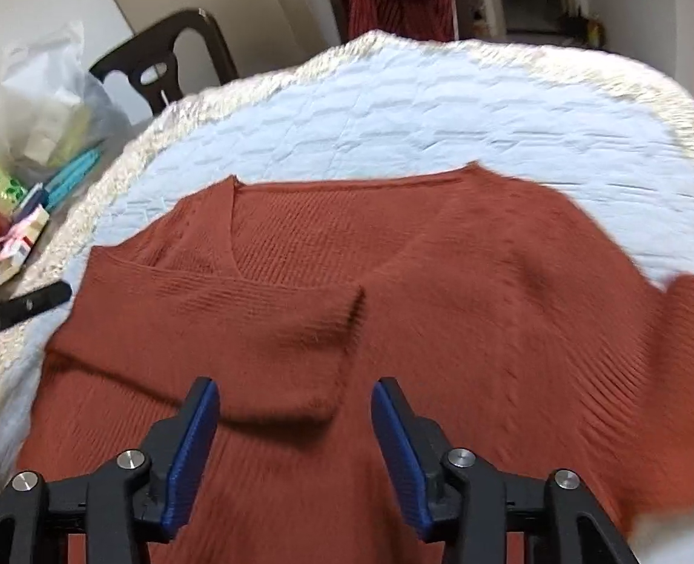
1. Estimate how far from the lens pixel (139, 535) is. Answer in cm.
Roughly 5.1 centimeters.
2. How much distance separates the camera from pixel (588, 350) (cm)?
Pixel (588, 350) sits about 13.2 centimeters away.
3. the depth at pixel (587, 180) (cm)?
Maybe 20.3 centimeters.
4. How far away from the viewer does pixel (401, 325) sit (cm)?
About 16.8 centimeters.
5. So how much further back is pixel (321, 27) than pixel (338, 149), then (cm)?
It's 58.6 centimeters farther away.
